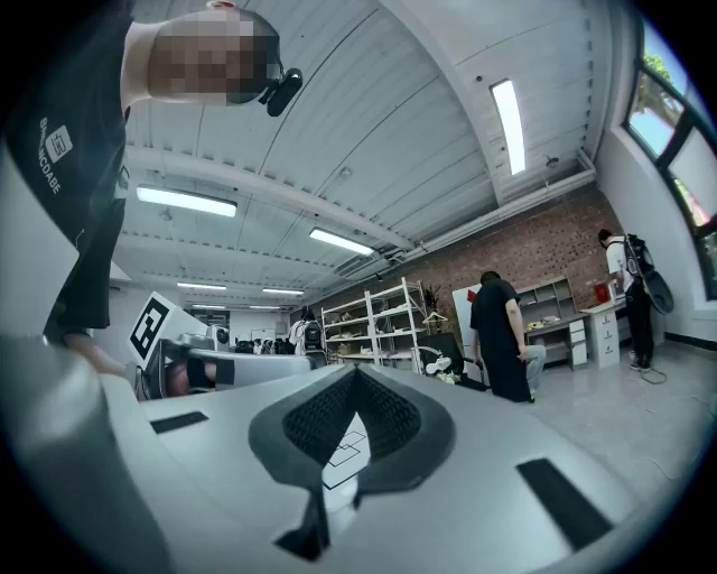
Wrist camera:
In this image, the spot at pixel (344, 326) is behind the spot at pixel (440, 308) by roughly 199cm.
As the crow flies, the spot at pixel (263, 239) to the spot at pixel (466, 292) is 348cm.
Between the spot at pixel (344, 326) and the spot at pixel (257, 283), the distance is 296cm.
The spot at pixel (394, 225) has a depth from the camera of 297cm.
